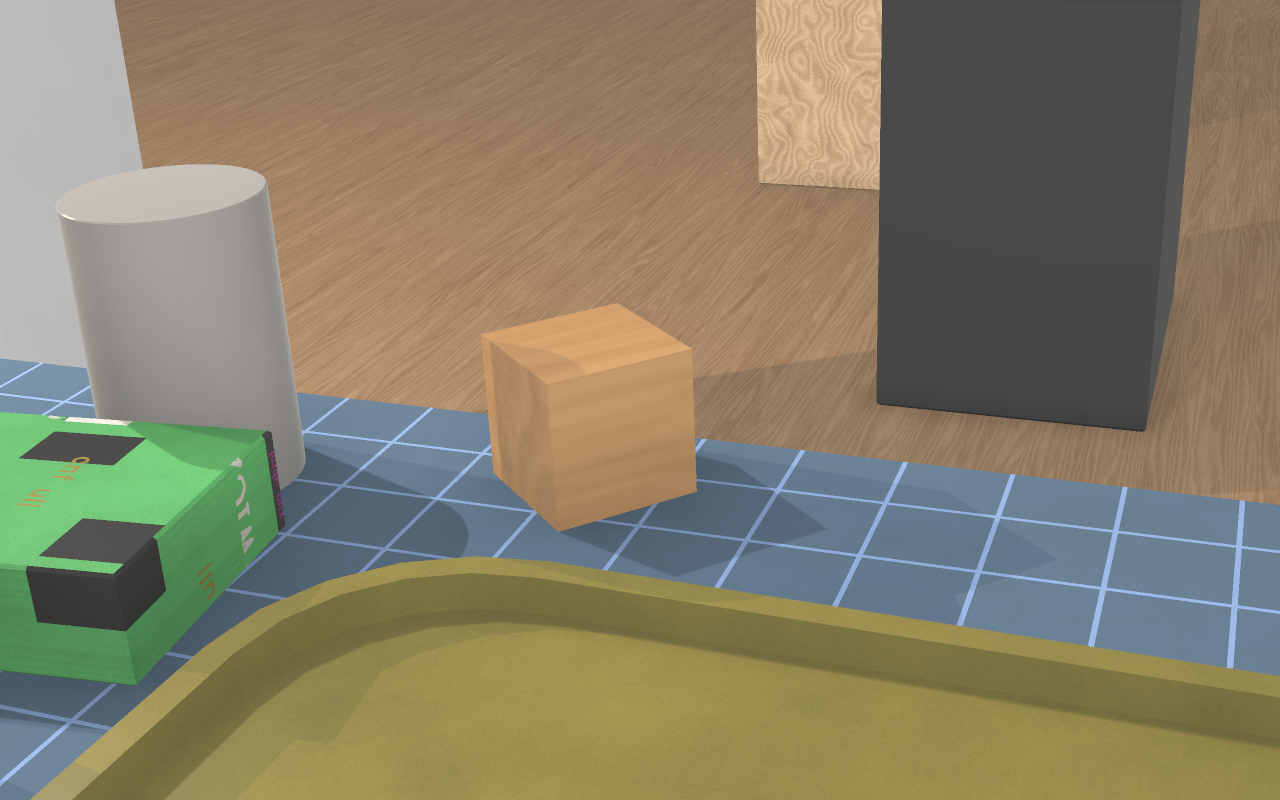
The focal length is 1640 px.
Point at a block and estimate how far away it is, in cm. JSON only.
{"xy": [590, 414], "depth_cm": 39.5}
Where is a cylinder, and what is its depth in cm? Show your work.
Location: (183, 302)
Edges: (83, 347), (285, 319)
Apparent span = sqrt((285 - 83)^2 + (347 - 319)^2) = 204 px
True span: about 5.0 cm
Depth = focal length * true span / apparent span = 1640 * 5.0 / 204 = 40.2 cm
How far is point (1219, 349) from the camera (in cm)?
208.1
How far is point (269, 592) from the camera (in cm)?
38.1
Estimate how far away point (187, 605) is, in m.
0.36
